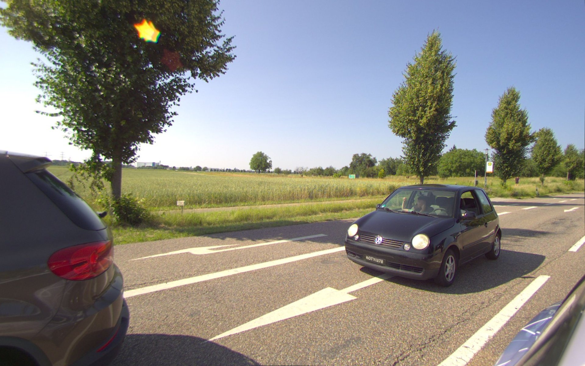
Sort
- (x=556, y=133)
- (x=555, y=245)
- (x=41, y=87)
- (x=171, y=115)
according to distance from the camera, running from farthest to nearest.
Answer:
1. (x=556, y=133)
2. (x=171, y=115)
3. (x=41, y=87)
4. (x=555, y=245)

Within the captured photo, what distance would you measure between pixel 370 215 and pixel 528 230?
23.5ft

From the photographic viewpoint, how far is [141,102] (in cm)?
869

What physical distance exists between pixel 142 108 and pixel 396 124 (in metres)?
17.5

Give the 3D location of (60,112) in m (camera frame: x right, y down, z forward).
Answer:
(-6.23, -1.76, 8.25)

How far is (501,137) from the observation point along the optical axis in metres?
33.6

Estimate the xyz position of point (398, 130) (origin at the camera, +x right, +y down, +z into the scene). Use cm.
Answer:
(788, -339, 2166)

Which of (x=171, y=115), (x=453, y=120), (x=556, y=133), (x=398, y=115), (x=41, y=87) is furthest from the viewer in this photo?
(x=556, y=133)

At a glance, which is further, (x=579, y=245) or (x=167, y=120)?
(x=167, y=120)

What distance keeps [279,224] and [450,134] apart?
50.9 ft

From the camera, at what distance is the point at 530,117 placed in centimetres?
3280

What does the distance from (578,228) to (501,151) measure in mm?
28894

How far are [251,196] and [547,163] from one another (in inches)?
1982

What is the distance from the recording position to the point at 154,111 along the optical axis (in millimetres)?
8815

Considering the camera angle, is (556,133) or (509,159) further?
(556,133)

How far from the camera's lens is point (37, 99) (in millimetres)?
8396

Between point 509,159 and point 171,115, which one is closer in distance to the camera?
point 171,115

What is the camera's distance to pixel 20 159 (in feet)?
5.17

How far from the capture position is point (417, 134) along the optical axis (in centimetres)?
2004

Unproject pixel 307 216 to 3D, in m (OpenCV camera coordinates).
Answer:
(0.84, 1.53, 13.25)

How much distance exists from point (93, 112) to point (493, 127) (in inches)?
1504

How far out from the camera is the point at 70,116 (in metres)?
8.08

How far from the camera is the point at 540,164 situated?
47.5 m
